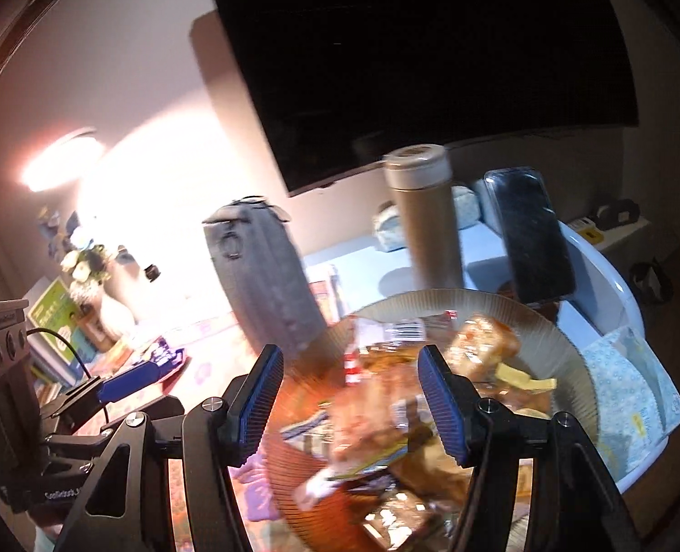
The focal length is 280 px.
<question>Of the point at <211, 105> and the point at <419, 156>, which sits deeper in the scene?</question>
<answer>The point at <211, 105>.</answer>
<question>Say the depth of the point at <304, 83>. Use centimetres.</question>
<answer>32.1 cm.</answer>
<question>For this image, is the point at <253, 417> less than 20 cm away from the camera?</question>
<answer>Yep.</answer>
<question>In the actual world, the point at <190, 218> is how far from the point at <304, 83>? Use centimetres.</question>
<answer>36.2 cm.</answer>
<question>At what distance from the camera does the point at <575, 320> appear? Use centimetres.</question>
<answer>24.6 cm.</answer>
<question>in the picture how much farther away the point at <190, 218> is than the point at <292, 154>
Use centimetres.</question>
<answer>13.9 cm.</answer>
